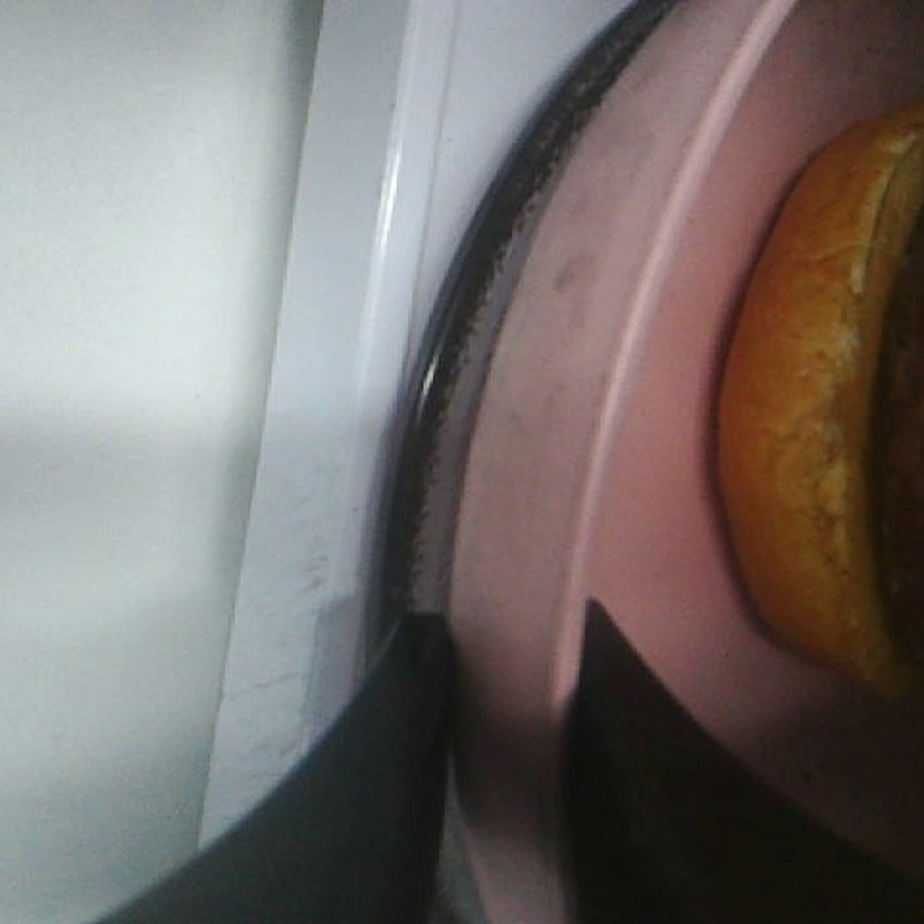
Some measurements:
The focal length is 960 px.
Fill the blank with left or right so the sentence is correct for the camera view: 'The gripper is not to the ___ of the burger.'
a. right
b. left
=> a
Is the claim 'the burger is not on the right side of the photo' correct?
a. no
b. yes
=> a
